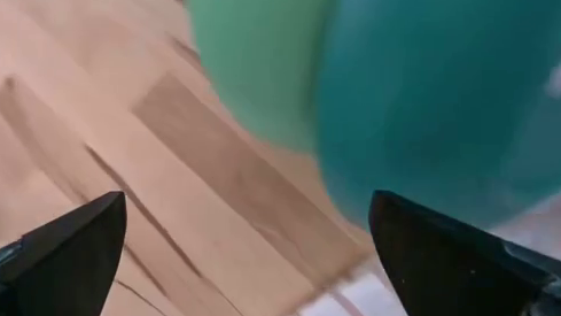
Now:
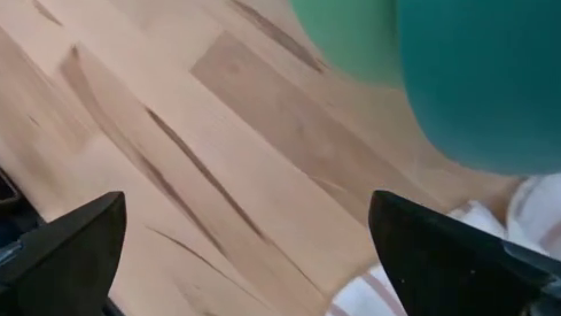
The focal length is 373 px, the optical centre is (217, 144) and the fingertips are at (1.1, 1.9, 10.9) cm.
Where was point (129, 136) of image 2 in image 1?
[67, 172]
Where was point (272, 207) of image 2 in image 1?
[211, 249]
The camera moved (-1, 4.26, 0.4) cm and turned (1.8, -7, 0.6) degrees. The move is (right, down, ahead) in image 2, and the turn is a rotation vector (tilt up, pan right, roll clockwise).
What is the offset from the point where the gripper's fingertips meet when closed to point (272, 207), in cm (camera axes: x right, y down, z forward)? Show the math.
Same point in image 1: (211, 249)
Lens distortion: small
With the camera's turn undone = (211, 249) rotated by (-1.8, 7, -0.6) degrees = (258, 262)
Parallax in y = 262 - 207 = 55 px
Pixels from centre = 262 - 144 = 118 px
Depth = (focal length * move down - pixels from centre * move ahead) / parallax = (373 * 4.26 - 118 * 0.4) / 55 = (1588.98 - 47.2) / 55 = 1541.78 / 55 = 28.0 cm
Right of the camera = (x - centre x) * depth / focal length = (272 - 217) * 28.0 / 373 = 4.1 cm
Down from the camera = (y - centre y) * depth / focal length = (207 - 144) * 28.0 / 373 = 4.7 cm
From the fingertips = (right, down, depth) - fingertips = (4.1, 4.7, 28.0) - (1.1, 1.9, 10.9) = (3.0, 2.8, 17.1) cm
Would the fingertips close on that exact spot? no
